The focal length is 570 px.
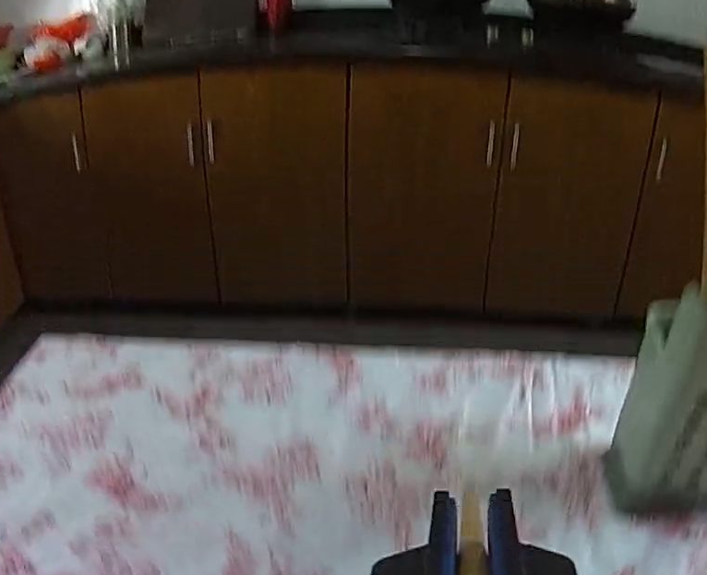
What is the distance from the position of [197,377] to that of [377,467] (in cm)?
15.2

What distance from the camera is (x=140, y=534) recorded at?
268mm

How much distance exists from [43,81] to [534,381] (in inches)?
64.21

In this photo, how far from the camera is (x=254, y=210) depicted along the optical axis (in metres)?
1.46

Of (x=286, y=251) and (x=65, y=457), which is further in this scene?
(x=286, y=251)

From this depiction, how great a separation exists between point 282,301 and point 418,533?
133.3 centimetres

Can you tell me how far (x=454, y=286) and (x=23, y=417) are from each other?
1.25 meters

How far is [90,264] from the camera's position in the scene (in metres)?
1.60

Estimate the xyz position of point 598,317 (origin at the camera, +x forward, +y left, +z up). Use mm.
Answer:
(1475, -677, -75)

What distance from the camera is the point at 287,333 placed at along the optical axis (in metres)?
1.54

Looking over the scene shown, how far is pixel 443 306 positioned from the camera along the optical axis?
1.53m

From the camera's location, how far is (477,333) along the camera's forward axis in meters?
1.50

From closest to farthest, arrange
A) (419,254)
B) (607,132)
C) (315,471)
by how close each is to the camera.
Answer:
(315,471) < (607,132) < (419,254)

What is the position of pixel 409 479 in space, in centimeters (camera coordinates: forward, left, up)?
(29.9, -2.9, -10.5)

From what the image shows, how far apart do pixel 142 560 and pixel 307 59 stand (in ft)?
3.96

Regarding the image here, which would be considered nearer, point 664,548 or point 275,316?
point 664,548

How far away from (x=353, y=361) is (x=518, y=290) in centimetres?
116.0

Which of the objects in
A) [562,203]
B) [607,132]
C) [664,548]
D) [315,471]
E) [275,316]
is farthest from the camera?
[275,316]

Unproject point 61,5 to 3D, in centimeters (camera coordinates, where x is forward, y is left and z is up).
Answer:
(176.8, 115.9, 109.4)

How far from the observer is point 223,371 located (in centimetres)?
39.1

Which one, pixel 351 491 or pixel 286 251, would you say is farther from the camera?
pixel 286 251

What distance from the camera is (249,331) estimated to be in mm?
1556

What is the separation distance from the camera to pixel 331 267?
150.9cm
